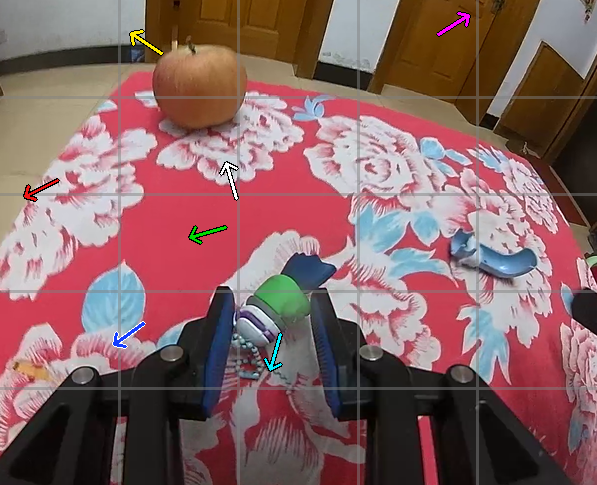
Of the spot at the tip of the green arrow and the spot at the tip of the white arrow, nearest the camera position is the spot at the tip of the green arrow.
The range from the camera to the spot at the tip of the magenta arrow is 1399 mm.
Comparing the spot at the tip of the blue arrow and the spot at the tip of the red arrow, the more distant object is the spot at the tip of the red arrow.
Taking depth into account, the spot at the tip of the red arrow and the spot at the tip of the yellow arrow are 1108 mm apart.
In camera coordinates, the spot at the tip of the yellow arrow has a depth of 1193 mm.
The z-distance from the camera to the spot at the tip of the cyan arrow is 124 mm.
